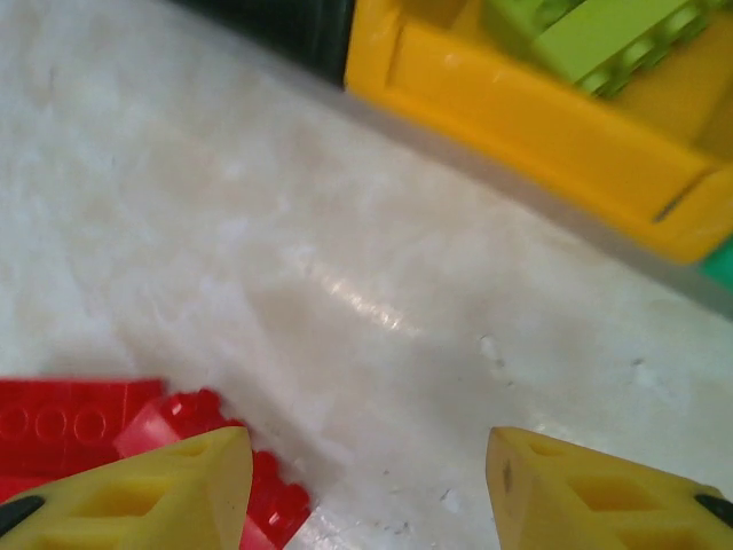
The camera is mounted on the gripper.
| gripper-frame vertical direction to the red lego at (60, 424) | down |
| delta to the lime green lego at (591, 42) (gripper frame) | 7 cm to the right, then 8 cm up, then 8 cm forward |
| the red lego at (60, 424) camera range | 16 cm |
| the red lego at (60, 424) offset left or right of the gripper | 11 cm to the left |
